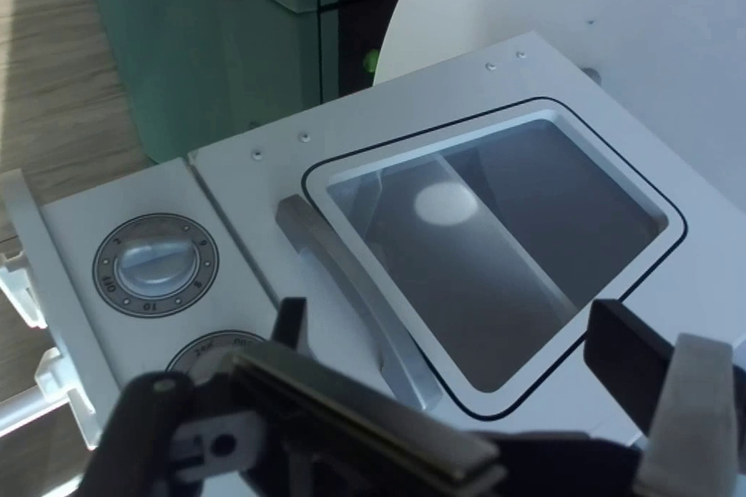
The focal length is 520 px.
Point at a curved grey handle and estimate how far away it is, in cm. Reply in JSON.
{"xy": [409, 377], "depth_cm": 22.5}
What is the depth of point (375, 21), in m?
1.734
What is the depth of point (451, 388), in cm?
24.6
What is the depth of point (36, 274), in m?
0.247
